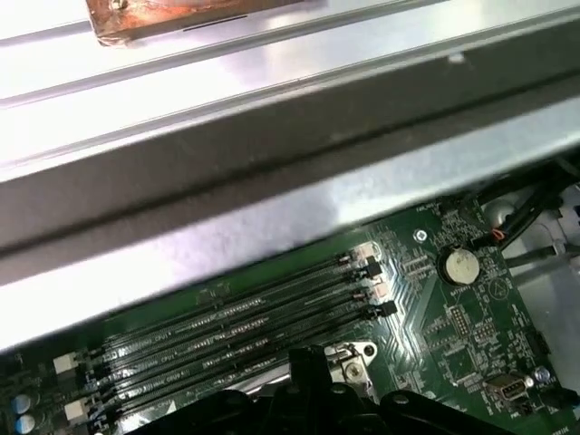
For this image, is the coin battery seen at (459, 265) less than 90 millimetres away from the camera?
No
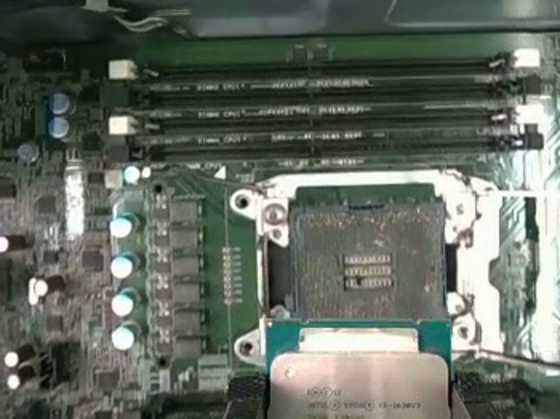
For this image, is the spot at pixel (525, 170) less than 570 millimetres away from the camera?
Yes
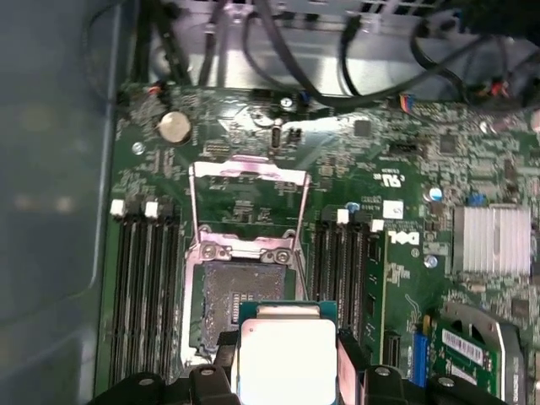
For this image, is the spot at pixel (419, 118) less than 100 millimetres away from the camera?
No
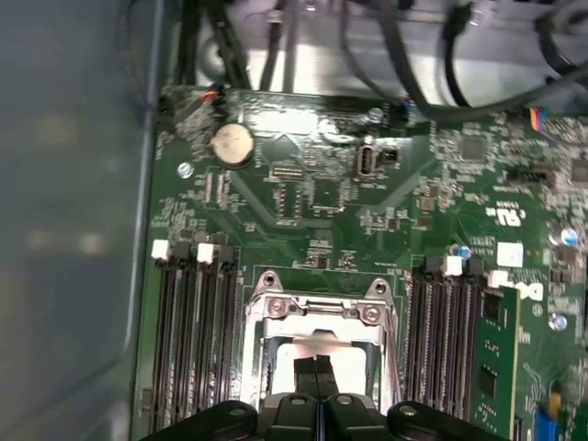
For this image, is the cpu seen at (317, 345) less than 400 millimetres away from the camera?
Yes
